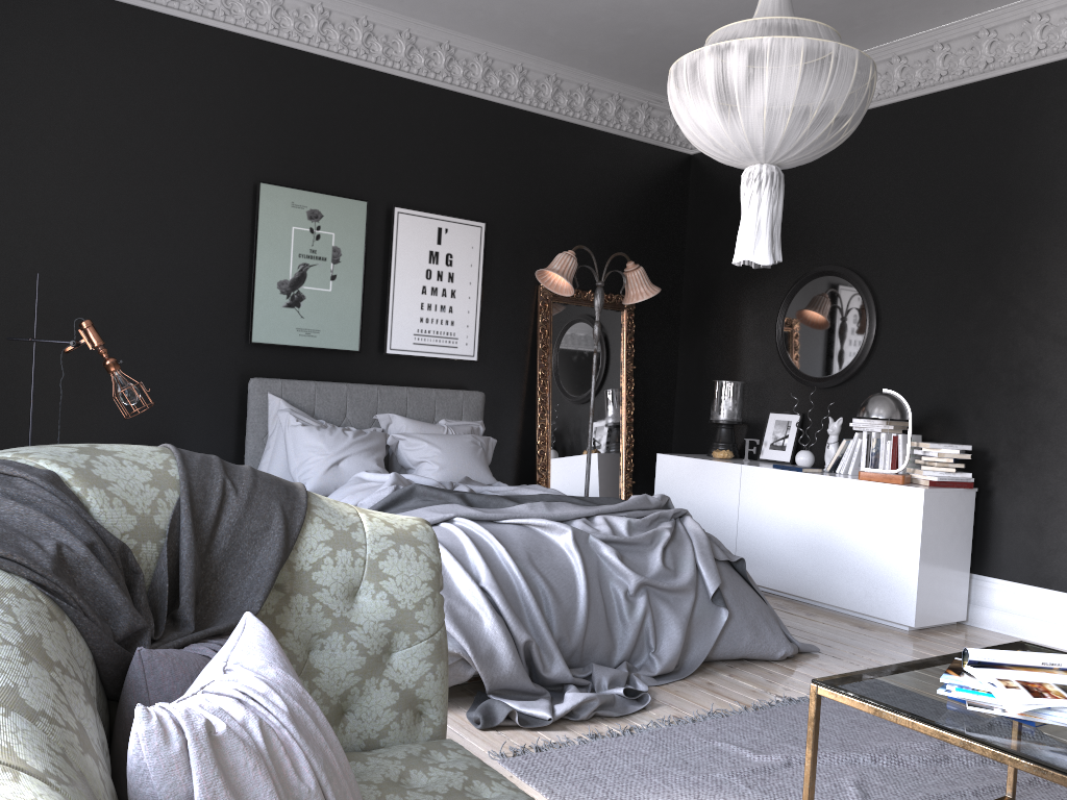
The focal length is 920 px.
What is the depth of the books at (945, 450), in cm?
589.7
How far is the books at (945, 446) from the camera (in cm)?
588.0
